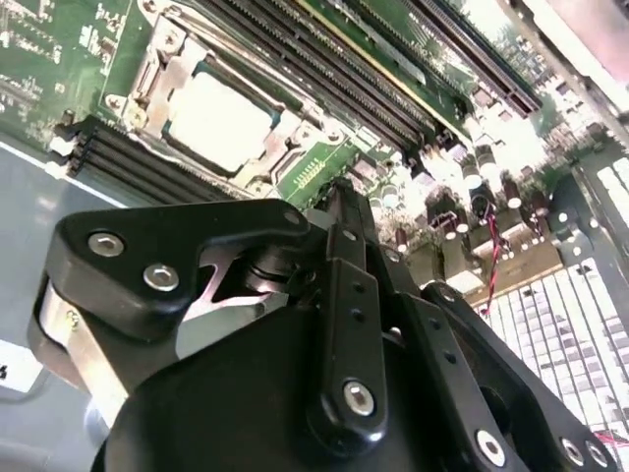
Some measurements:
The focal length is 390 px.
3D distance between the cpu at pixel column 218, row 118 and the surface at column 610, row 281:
18.7cm.
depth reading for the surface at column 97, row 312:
7.2cm.
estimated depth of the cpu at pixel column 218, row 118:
18.2cm.
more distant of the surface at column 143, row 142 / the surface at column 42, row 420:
The surface at column 143, row 142.
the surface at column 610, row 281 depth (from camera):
16.3cm.
